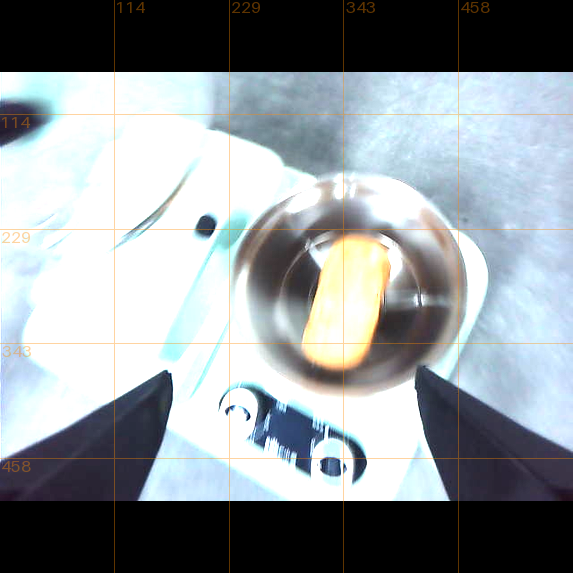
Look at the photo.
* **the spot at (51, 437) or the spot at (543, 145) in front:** spot at (51, 437)
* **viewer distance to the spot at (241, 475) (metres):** 0.39
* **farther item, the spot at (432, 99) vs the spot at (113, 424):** spot at (432, 99)
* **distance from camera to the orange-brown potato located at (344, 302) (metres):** 0.26
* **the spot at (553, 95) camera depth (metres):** 0.39
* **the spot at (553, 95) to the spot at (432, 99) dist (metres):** 0.11
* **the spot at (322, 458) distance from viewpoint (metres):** 0.31
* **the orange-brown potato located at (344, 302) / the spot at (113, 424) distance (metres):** 0.19
